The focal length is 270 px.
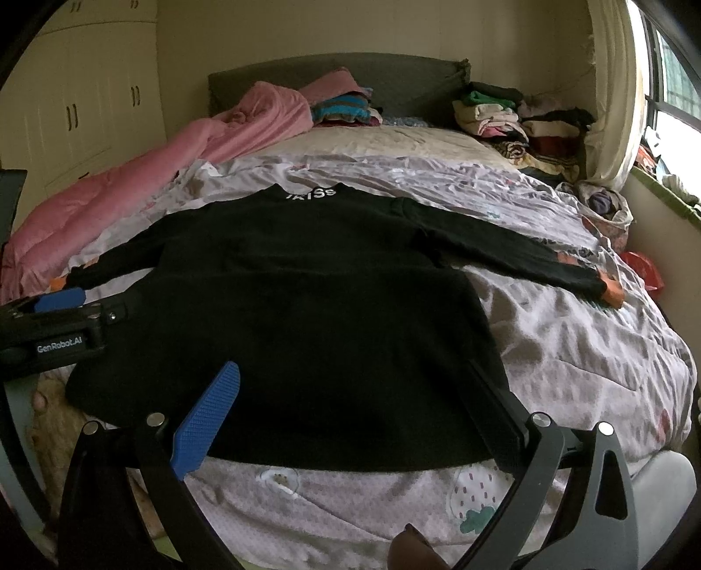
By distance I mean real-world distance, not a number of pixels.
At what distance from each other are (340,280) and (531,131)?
179.3cm

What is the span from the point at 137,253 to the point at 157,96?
285.4cm

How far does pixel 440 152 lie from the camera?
3.075 ft

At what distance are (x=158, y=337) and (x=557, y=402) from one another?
15.13 inches

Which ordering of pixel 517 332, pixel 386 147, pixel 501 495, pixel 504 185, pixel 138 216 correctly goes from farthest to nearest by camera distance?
1. pixel 386 147
2. pixel 504 185
3. pixel 138 216
4. pixel 517 332
5. pixel 501 495

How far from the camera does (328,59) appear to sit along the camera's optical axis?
5.009ft

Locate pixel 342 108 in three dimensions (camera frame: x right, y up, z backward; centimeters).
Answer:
(-3.9, 114.3, -144.6)

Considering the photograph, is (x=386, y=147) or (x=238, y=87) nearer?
(x=386, y=147)

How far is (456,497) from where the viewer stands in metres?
0.138

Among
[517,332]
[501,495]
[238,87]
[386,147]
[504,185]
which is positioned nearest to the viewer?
[501,495]

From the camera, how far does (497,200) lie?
52.2 cm

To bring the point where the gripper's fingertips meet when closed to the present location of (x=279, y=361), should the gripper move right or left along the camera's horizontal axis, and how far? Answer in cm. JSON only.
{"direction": "left", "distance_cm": 5.6}

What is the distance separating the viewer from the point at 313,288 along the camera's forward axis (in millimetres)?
268

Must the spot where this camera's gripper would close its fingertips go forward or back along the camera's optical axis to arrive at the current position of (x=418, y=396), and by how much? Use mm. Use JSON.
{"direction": "forward", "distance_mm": 58}

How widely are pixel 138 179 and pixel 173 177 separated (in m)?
0.135

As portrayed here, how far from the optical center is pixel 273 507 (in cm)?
13.8

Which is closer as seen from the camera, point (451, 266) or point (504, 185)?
point (451, 266)

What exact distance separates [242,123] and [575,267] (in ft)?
4.561

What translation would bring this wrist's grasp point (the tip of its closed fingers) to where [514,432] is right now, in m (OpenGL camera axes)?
(0.050, -0.008, 0.066)

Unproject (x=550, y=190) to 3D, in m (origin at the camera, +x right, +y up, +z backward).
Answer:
(0.558, 0.267, -0.552)

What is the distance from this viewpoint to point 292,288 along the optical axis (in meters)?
0.270

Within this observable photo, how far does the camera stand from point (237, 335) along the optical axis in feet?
0.735

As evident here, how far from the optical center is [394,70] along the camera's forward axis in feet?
5.008

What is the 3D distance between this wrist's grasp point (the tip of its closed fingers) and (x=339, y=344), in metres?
0.092

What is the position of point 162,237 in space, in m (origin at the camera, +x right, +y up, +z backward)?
(-0.320, 0.086, -0.377)

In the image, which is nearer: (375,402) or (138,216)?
(375,402)

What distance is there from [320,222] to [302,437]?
304 millimetres
